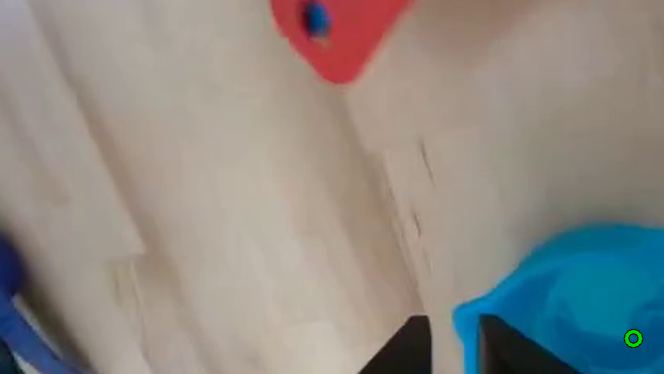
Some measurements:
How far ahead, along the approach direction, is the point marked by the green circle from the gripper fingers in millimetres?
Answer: Approximately 23 mm.
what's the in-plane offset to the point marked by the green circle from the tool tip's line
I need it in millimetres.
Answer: Right by 51 mm / down by 16 mm.
